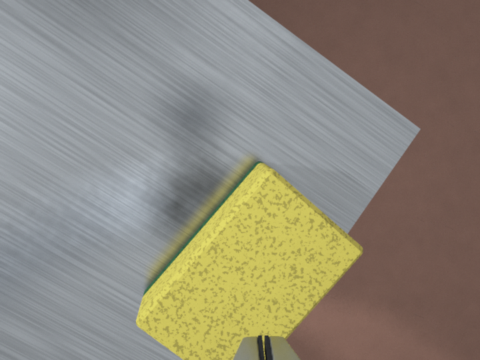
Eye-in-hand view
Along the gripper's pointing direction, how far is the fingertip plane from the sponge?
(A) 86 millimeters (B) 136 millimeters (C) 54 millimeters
(C) 54 millimeters
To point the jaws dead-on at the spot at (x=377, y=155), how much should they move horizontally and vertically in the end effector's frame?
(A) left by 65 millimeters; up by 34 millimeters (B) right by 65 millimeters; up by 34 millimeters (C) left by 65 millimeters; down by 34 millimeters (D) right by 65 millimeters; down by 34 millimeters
(B) right by 65 millimeters; up by 34 millimeters
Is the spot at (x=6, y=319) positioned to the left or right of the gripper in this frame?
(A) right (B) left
(B) left
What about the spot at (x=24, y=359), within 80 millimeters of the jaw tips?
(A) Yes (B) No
(B) No
